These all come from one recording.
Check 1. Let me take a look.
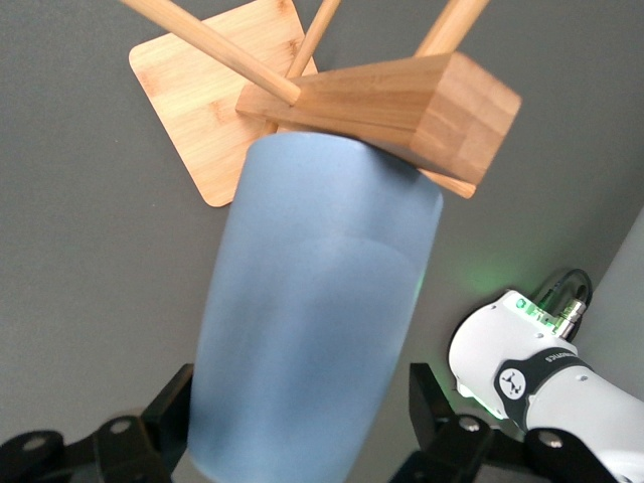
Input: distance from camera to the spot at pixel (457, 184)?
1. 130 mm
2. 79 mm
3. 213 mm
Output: 3.
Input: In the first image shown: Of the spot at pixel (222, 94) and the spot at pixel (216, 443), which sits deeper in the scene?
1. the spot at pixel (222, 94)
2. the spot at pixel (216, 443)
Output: 1.
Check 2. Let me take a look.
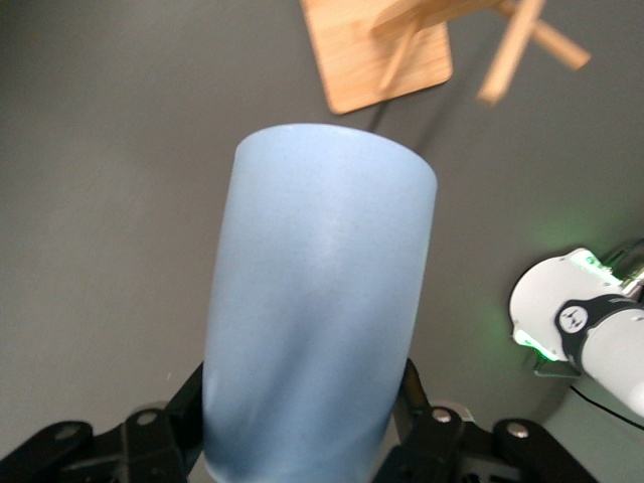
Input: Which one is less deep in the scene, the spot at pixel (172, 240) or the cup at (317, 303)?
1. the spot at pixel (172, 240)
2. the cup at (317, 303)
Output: 2.
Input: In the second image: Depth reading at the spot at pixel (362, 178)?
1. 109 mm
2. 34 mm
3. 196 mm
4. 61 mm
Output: 1.
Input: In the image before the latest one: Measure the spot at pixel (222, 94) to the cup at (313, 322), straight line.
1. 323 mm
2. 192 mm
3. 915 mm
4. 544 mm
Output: 1.
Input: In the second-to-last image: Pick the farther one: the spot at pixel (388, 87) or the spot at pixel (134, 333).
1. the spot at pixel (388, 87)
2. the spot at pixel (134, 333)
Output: 2.
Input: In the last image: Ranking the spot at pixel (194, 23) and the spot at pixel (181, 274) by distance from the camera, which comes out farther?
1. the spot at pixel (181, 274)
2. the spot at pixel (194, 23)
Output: 1.
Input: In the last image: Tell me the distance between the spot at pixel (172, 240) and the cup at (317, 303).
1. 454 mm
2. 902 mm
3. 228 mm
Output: 1.
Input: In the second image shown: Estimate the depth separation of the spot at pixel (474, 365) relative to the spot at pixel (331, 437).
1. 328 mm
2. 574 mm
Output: 2.
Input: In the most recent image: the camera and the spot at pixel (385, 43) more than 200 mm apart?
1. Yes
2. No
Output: 1.
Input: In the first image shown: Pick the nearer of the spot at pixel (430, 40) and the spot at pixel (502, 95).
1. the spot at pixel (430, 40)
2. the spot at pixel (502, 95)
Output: 2.
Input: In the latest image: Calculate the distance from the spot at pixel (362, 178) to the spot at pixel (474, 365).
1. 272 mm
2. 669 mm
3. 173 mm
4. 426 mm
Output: 2.
